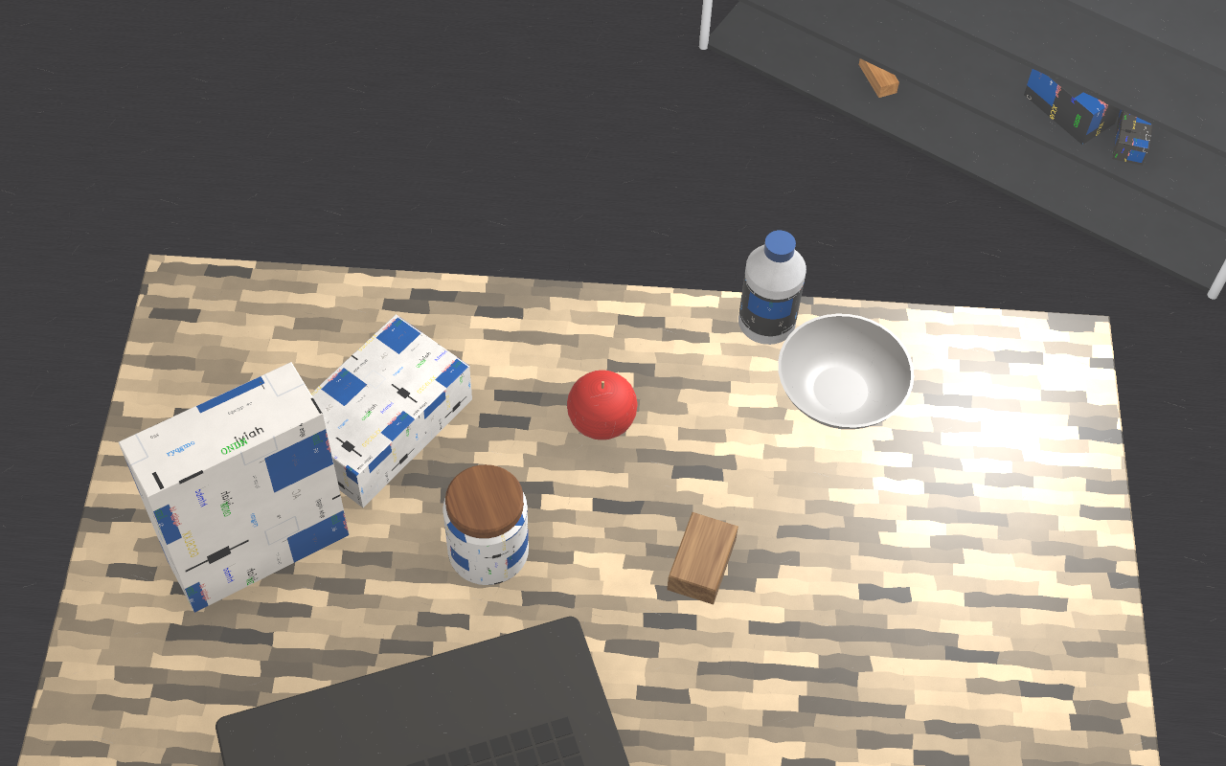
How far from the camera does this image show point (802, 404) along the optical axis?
1.753 metres

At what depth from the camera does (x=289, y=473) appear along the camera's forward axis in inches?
60.46

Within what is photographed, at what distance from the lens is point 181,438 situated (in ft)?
4.839

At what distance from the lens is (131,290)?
2.568 m

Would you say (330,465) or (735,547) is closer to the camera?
(330,465)

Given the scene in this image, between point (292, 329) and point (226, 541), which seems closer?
point (226, 541)

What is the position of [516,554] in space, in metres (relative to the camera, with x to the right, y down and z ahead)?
(-0.089, 0.159, 1.622)

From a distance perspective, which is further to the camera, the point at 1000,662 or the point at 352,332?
the point at 352,332

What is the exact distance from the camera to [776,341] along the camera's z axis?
1.807m

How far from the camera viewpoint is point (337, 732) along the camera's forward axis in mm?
1557

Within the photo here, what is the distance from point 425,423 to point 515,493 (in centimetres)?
16.3

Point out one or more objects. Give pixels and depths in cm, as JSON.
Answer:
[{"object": "bottle", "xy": [772, 289], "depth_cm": 173.2}]

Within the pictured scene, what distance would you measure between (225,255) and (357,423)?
101.9 cm

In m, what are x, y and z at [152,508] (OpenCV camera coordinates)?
(-0.385, 0.105, 1.461)

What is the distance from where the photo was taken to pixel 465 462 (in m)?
1.725

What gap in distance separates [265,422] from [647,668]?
16.49 inches

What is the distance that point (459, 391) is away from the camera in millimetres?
1726

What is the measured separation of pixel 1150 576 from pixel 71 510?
4.789 ft
